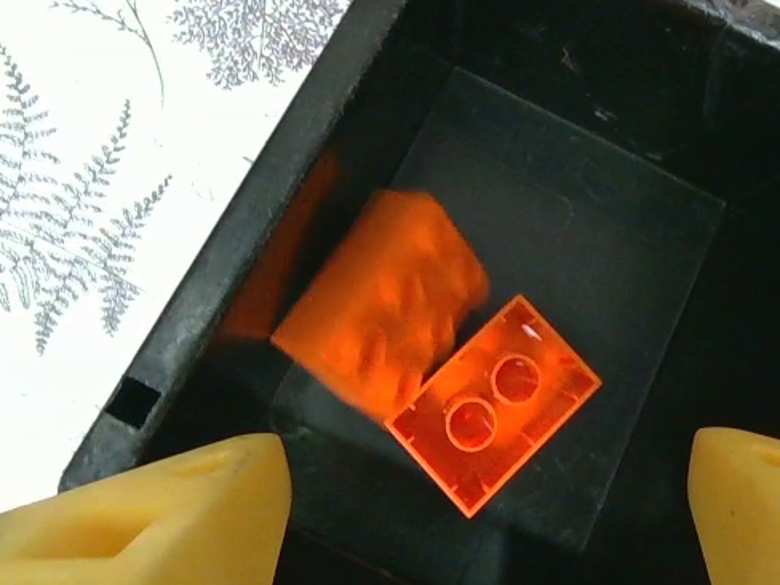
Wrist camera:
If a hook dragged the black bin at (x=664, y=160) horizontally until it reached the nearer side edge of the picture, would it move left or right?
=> Right.
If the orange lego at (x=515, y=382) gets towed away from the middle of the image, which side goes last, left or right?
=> Left.
